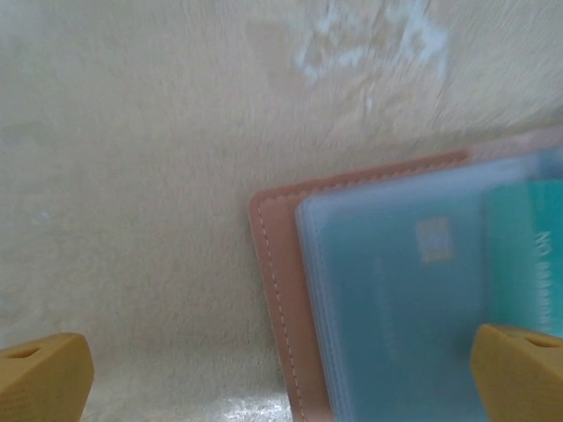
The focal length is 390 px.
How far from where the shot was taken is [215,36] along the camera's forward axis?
0.103 meters

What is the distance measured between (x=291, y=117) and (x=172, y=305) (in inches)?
2.42

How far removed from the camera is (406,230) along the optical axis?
0.352ft

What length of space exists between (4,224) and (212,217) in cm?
5.9

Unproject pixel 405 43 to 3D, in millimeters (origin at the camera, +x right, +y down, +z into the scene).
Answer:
(33, -45, 103)

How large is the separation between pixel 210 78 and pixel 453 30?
67mm

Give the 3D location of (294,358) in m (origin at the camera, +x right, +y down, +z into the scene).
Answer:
(0.004, 0.041, 0.108)

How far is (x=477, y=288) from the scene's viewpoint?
0.107 m

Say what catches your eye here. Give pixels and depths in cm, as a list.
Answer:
- light blue card (397,296): 10.9 cm

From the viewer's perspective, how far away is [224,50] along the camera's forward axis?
103mm

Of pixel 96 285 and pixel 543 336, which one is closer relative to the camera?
pixel 543 336

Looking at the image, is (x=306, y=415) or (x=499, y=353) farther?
(x=306, y=415)

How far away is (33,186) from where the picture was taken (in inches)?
4.11

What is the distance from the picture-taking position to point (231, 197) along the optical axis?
105mm

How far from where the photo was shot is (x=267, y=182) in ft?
0.345

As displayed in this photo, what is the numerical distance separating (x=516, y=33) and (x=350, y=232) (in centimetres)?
7.0

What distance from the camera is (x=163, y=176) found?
0.105 meters
